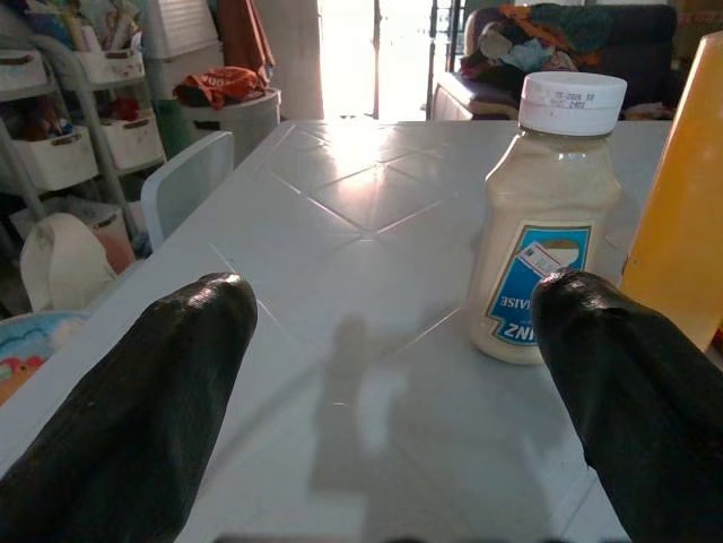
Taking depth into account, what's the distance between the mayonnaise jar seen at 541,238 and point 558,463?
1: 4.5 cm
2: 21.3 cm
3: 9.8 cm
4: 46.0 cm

3

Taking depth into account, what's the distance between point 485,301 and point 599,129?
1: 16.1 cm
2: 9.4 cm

2

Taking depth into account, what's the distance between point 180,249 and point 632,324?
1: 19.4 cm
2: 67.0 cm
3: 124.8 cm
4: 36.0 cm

4

